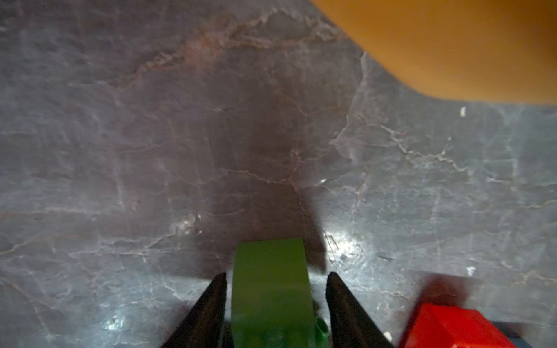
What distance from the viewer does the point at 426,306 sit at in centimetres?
10.4

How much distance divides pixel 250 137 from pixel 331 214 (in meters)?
0.050

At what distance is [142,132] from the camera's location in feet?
0.265

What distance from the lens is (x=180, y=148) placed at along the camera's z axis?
0.083m

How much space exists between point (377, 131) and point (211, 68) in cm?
7.2

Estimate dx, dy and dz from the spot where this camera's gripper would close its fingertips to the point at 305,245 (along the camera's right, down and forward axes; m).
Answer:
(0.015, -0.017, 0.003)

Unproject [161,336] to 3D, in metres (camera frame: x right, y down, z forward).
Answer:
(-0.065, 0.087, 0.111)

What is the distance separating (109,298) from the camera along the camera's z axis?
4.05 inches

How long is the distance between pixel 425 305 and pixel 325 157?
0.313 feet

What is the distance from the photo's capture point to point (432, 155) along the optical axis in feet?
0.285

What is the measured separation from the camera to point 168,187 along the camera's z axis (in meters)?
0.087

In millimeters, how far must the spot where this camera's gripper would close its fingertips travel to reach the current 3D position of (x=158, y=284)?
61

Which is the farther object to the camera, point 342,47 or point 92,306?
point 92,306

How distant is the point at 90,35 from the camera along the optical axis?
71 millimetres

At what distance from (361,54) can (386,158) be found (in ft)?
0.137

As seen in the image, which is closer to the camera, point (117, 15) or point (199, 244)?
point (117, 15)

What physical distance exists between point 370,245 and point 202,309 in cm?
8.0

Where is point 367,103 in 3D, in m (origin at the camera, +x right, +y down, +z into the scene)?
(0.038, -0.026, 0.080)

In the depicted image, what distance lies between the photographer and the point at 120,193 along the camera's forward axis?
0.088 meters

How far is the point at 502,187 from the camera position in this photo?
0.092m

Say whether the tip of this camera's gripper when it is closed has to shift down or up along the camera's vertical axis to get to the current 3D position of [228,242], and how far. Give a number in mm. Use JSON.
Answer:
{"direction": "up", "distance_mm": 19}

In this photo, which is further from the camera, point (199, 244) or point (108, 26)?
point (199, 244)

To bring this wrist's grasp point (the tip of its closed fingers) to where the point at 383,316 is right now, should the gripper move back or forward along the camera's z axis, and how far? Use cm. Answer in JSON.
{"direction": "forward", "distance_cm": 1.7}

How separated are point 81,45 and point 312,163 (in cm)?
9.7

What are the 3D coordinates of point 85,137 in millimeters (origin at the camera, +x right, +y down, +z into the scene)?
(-79, -13, 81)
